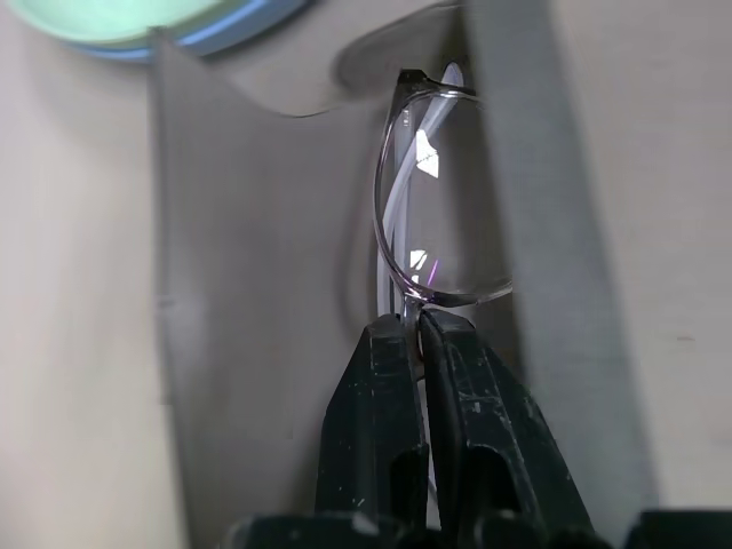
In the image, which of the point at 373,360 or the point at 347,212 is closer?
the point at 373,360

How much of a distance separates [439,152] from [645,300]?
62 millimetres

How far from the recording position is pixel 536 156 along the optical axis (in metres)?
0.093

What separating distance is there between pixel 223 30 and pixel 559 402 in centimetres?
14.9

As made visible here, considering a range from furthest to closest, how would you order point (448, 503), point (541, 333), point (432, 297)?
point (432, 297)
point (541, 333)
point (448, 503)

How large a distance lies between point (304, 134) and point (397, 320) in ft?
0.249

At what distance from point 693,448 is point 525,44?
9.6 centimetres

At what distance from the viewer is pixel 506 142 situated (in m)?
0.093

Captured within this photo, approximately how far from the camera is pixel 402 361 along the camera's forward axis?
0.076 meters

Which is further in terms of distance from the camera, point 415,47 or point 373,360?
point 415,47

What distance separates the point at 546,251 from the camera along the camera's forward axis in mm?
90

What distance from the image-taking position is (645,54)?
0.112 meters

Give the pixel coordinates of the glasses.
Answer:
[442, 212]

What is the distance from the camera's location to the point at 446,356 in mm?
76

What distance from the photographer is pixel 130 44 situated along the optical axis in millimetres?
163

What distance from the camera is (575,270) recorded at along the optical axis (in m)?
0.092

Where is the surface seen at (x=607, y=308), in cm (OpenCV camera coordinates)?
(5.0, 0.7, 9.2)

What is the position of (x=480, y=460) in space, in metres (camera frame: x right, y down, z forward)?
(0.016, 0.025, 0.062)
